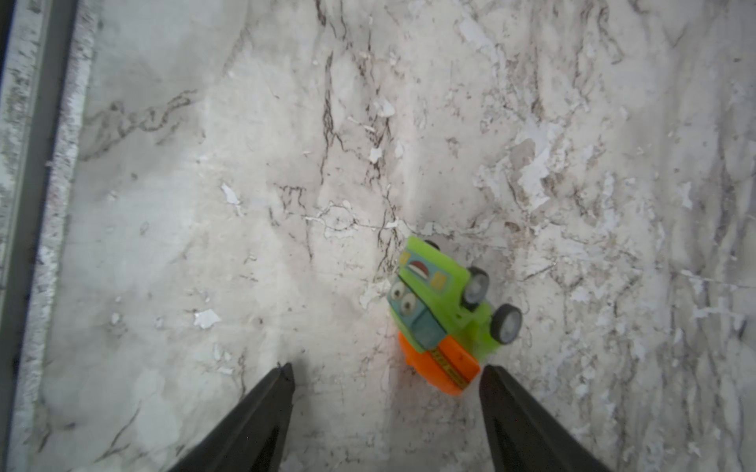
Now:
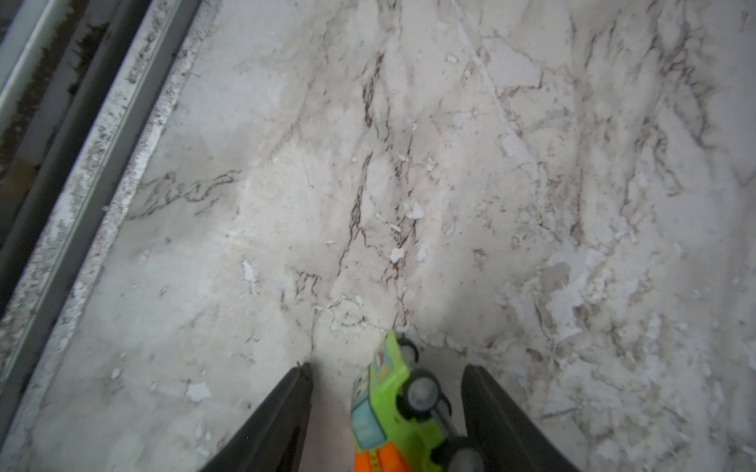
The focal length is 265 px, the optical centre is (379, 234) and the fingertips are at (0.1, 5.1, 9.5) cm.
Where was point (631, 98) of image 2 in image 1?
out of view
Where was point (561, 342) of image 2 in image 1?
[533, 211]
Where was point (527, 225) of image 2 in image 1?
[492, 108]
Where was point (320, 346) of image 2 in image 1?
[318, 253]
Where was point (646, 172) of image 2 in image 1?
[592, 43]
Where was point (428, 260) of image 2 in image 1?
[406, 156]
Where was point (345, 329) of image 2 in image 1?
[339, 233]
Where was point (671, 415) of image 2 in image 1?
[626, 256]
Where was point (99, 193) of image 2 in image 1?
[35, 148]
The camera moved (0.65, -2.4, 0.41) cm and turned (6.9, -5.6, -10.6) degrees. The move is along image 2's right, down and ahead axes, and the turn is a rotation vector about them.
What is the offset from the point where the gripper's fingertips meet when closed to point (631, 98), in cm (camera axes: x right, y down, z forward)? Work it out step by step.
Same point in image 1: out of view, so can't triangulate
Estimated depth ≈ 12.5 cm
Right of the camera ≈ 11.9 cm
Down from the camera ≈ -6.0 cm
From the fingertips = (right, down, depth) - fingertips = (11.9, -6.0, 12.5) - (0.1, 5.1, 9.5) = (11.8, -11.1, 3.0) cm
Would closing now pinch that exact spot? no
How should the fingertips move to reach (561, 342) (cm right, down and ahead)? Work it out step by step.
Same point in image 1: (533, 211)
Lens distortion: small, but non-square pixels can throw off triangulation
Estimated depth ≈ 11.3 cm
Right of the camera ≈ 7.8 cm
Down from the camera ≈ 4.3 cm
From the fingertips = (right, down, depth) - fingertips = (7.8, 4.3, 11.3) - (0.1, 5.1, 9.5) = (7.7, -0.8, 1.8) cm
Would closing now pinch that exact spot? no
